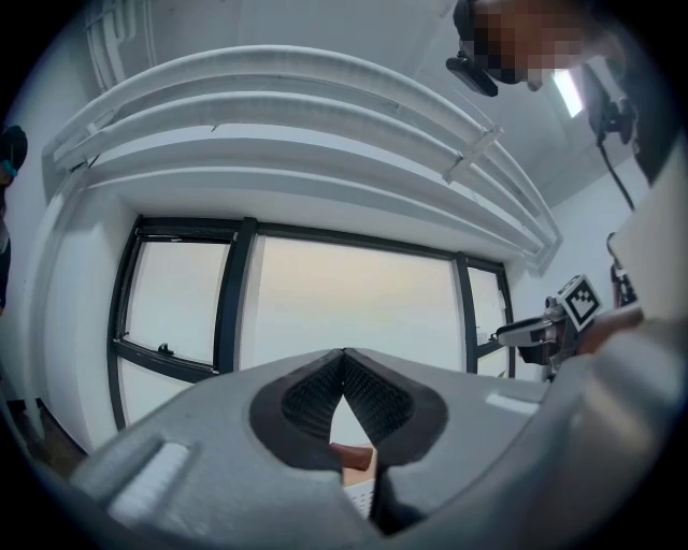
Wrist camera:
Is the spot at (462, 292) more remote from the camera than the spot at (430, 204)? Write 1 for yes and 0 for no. 1
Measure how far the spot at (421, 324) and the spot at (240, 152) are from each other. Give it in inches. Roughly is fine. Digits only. 60
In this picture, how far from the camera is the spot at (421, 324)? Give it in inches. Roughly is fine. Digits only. 41
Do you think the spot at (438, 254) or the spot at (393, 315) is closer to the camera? spot at (393, 315)
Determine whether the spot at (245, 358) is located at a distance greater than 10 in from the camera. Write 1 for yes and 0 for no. 1
